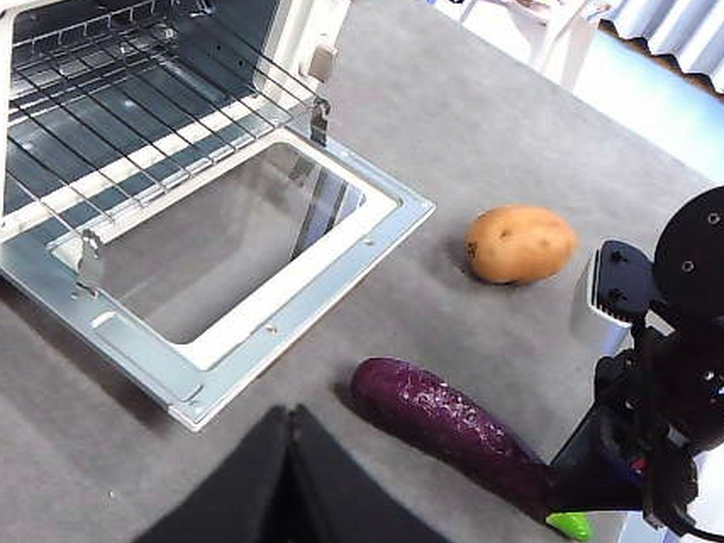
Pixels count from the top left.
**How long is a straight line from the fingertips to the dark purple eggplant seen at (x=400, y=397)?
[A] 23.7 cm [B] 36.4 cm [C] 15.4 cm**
B

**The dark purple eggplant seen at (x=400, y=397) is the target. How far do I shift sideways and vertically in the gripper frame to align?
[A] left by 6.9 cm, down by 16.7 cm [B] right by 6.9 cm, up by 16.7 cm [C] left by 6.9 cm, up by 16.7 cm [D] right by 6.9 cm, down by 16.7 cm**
D

